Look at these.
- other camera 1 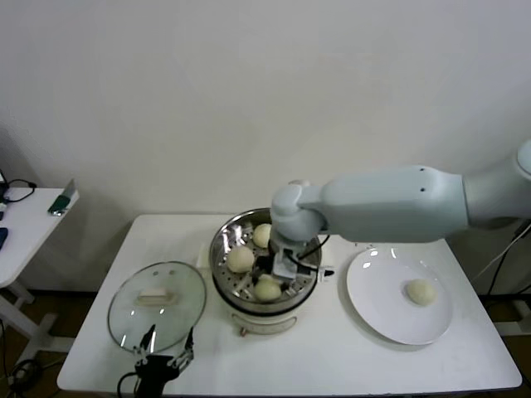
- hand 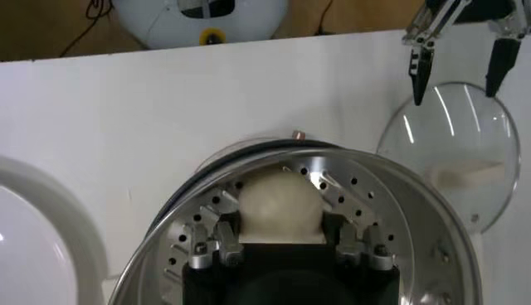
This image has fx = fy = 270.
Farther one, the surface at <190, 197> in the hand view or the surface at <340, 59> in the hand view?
the surface at <340, 59> in the hand view
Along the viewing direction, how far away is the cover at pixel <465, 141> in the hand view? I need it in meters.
0.462m
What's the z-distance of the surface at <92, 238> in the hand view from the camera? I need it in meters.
0.365m
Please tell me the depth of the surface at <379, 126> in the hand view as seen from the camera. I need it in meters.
0.432m
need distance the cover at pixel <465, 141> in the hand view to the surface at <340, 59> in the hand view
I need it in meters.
0.265m
